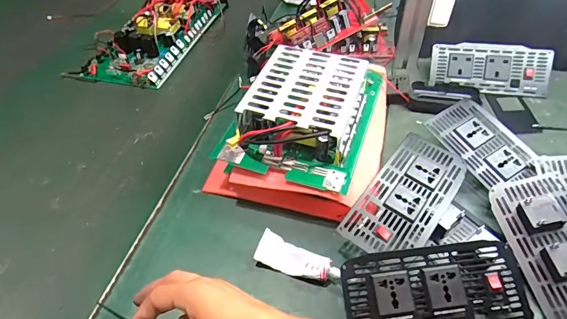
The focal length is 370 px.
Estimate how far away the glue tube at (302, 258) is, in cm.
43.7
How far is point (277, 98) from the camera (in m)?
0.481
